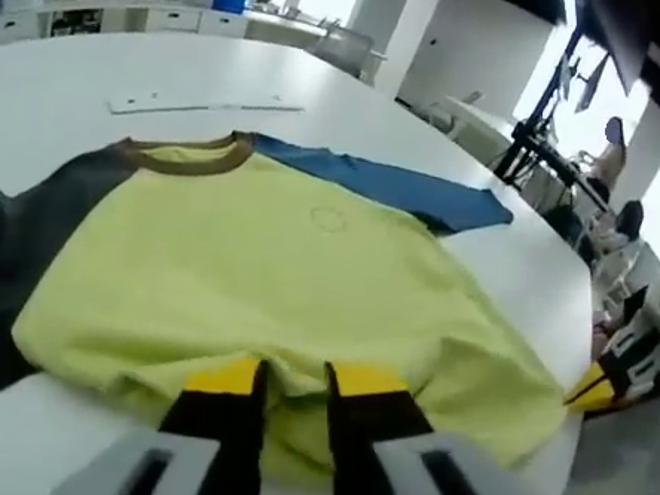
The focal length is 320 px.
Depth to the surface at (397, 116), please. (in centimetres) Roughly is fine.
68 centimetres
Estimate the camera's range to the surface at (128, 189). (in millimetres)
199 millimetres
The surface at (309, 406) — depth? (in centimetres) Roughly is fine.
14 centimetres
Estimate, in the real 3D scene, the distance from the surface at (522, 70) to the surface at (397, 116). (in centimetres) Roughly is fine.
462 centimetres
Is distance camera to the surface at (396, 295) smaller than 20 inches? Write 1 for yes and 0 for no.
1
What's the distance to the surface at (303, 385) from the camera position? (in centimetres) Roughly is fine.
13 centimetres
